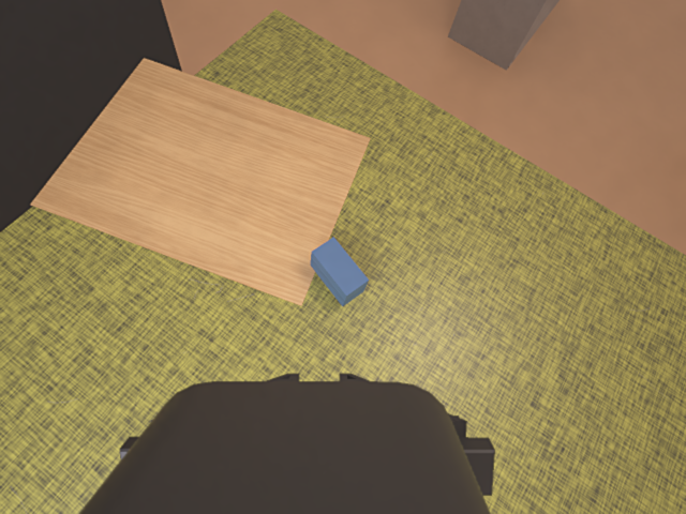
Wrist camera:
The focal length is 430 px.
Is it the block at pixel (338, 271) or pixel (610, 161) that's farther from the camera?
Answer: I think pixel (610, 161).
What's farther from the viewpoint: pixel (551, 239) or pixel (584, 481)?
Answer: Farther: pixel (551, 239)
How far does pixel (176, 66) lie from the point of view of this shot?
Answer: It's 80 centimeters away.
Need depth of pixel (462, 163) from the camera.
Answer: Looks like 47 centimeters.
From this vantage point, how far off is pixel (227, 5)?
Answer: It's 162 centimeters away.
